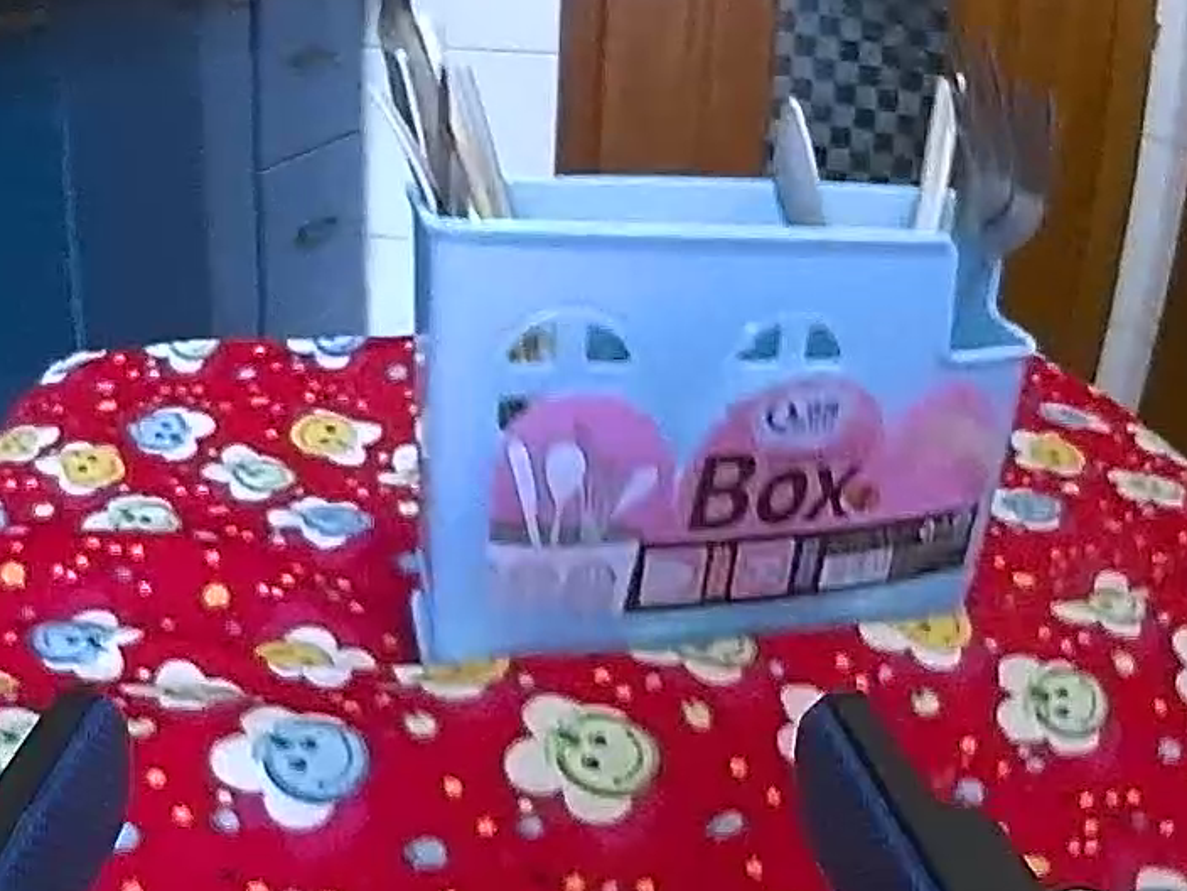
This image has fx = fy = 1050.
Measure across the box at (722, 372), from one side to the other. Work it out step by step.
True size ≈ 14.2 cm
Edges: (722, 177), (724, 634)
Apparent size = √((724 - 722)² + (634 - 177)²) = 457 px
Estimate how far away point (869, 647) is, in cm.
29.8
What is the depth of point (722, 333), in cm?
26.5
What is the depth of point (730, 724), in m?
0.270
